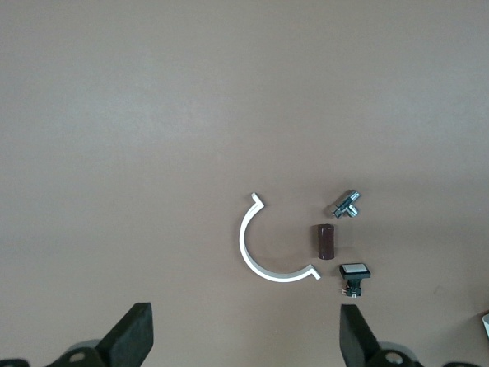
The lateral shift required before the jaws line up with the curved white bracket is 1.0cm right.
Along the tool axis, the curved white bracket sits beyond the tool tip by 42.4cm.
